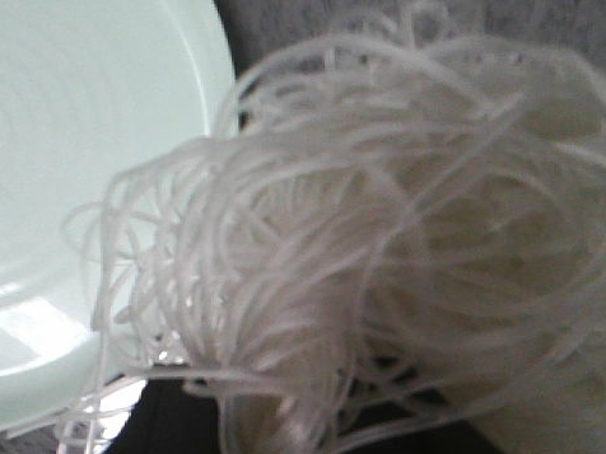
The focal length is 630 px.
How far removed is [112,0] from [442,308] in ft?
0.56

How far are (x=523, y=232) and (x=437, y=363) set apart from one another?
0.04 meters

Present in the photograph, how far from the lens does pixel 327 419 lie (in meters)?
0.09

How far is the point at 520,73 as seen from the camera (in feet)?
0.72

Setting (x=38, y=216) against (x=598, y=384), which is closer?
(x=598, y=384)

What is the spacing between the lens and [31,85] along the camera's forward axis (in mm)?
218

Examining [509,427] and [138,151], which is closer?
[509,427]

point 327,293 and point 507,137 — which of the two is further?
point 507,137

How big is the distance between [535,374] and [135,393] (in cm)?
12.9

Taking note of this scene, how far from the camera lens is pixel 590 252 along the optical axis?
0.15 metres

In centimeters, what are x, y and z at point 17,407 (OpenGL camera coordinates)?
(-9.3, -5.9, -19.8)

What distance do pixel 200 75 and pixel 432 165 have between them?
0.365 feet

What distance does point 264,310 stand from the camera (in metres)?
0.11

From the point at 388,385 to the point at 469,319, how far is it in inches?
1.08

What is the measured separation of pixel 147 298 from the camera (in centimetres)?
18.2

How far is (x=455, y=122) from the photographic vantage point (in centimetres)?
14.4

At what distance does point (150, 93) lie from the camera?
8.61 inches

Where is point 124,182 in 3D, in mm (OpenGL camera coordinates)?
(-62, 15, -213)

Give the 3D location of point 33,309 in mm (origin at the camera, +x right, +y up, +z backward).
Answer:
(-91, -28, -207)

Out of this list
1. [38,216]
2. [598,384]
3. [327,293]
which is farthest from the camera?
[38,216]

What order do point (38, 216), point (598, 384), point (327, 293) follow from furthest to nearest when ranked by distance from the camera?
1. point (38, 216)
2. point (598, 384)
3. point (327, 293)

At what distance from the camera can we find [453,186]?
13.0 cm

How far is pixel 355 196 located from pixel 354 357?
0.03 metres
